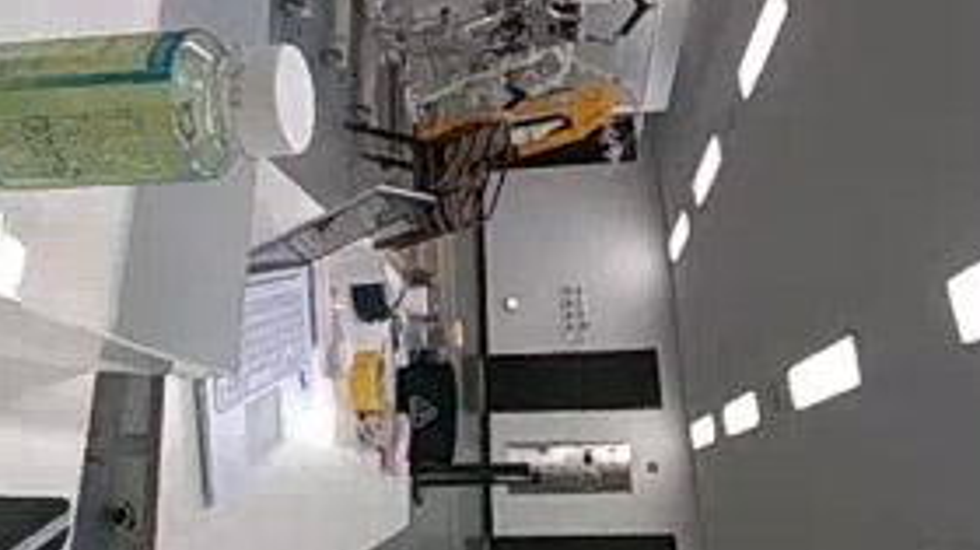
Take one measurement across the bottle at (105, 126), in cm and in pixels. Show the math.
Real span ≈ 5.2 cm
Edge pixels: (101, 36), (108, 183)
Span in pixels = √((108 − 101)² + (183 − 36)²) = 147 px
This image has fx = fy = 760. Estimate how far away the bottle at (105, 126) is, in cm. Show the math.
Depth = focal length × real span ÷ span in pixels = 760 × 5.2 ÷ 147 = 26.9 cm
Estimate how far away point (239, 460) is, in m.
0.89
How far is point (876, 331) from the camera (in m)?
3.80
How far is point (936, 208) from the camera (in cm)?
331.3
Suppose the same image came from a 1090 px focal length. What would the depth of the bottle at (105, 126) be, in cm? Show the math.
Depth = focal length × real span ÷ span in pixels = 1090 × 5.2 ÷ 147 = 38.6 cm
